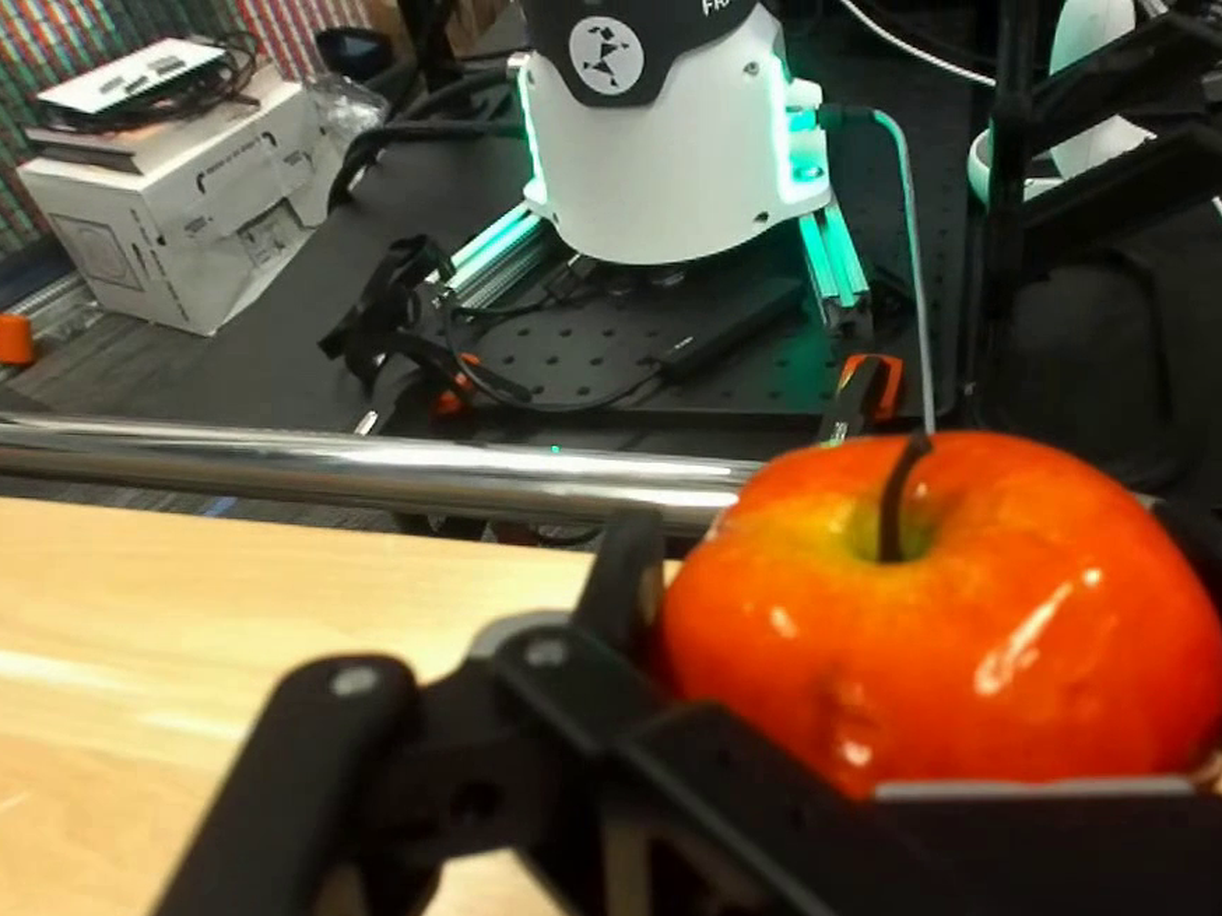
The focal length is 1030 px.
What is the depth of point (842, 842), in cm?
7.7
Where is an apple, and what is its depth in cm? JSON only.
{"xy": [951, 616], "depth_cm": 12.2}
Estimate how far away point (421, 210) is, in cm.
74.6
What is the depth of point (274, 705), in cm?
10.4
